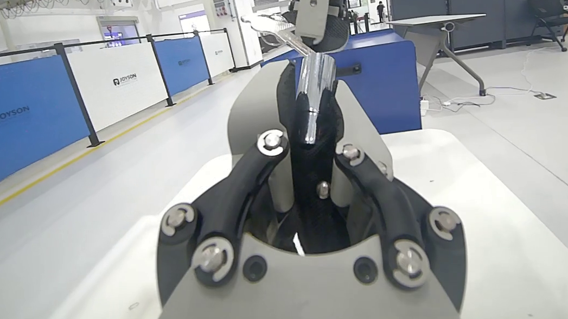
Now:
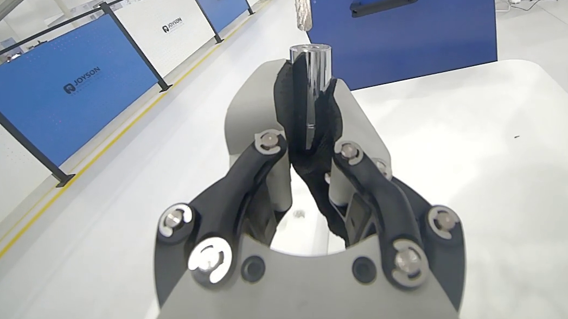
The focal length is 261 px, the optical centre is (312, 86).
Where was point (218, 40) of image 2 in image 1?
[169, 104]
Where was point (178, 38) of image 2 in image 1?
[126, 93]
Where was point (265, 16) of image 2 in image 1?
[224, 88]
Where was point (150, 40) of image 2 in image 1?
[94, 90]
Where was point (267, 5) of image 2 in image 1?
[228, 78]
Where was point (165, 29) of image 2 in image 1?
[116, 82]
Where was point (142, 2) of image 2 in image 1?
[100, 51]
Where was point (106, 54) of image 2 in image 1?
[41, 95]
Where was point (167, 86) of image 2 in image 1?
[98, 142]
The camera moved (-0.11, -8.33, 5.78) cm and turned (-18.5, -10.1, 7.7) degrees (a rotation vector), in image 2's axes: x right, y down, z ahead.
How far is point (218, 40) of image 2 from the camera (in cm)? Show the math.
Match in image 1: (169, 104)
Lens distortion: small
Without the rotation = (169, 104) rotated by (18.5, 10.1, -7.7) degrees = (220, 35)
Parallax in y = 35 - 40 = -5 px, too small to triangulate
Depth ≈ 451.9 cm
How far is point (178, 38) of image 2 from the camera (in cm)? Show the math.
Match in image 1: (126, 93)
Lens distortion: small
Without the rotation = (126, 93) rotated by (18.5, 10.1, -7.7) degrees = (181, 31)
Parallax in y = 31 - 38 = -7 px, too small to triangulate
Depth ≈ 373.4 cm
